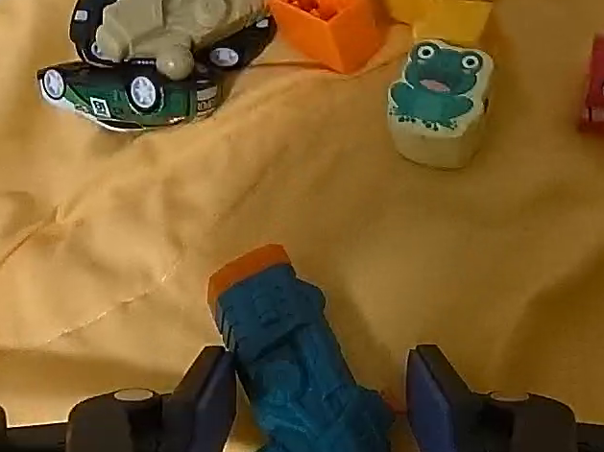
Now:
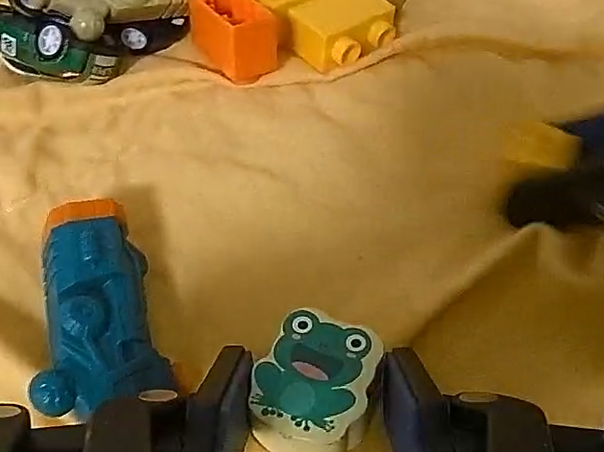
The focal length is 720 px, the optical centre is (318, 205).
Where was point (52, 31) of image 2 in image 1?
[142, 82]
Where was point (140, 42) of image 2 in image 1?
[232, 58]
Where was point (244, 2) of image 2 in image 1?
out of view
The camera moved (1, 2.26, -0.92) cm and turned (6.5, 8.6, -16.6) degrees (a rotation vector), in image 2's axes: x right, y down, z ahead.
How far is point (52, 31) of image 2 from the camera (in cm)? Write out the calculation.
Match in image 1: (142, 82)
Lens distortion: too large to triangulate
Estimated depth ≈ 20.5 cm
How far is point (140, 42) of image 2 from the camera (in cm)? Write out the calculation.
Match in image 1: (232, 58)
Lens distortion: too large to triangulate
Estimated depth ≈ 22.8 cm
